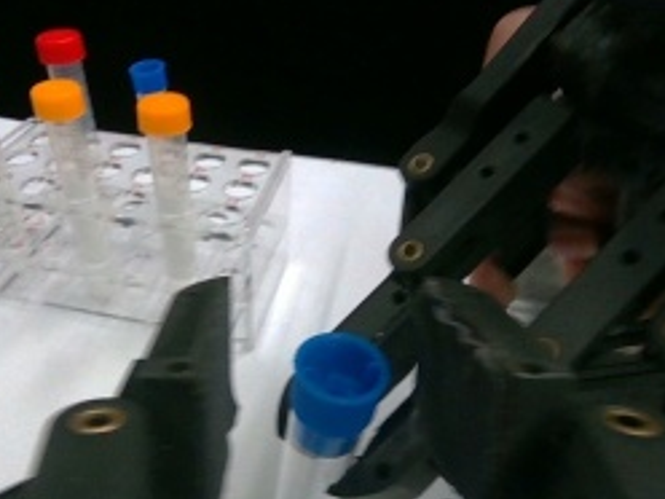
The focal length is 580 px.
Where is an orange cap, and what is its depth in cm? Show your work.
Pixel: (162, 108)
Endpoints: (138, 114), (189, 114)
Apparent size = 189 - 138 = 51 px
True size ~ 2.0 cm
Distance = focal length * true size / apparent size = 580 * 2.0 / 51 = 22.7 cm
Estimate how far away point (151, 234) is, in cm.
27.5
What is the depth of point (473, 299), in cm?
8.9
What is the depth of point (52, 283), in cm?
32.3
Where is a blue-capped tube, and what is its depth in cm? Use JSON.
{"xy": [341, 376], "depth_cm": 11.0}
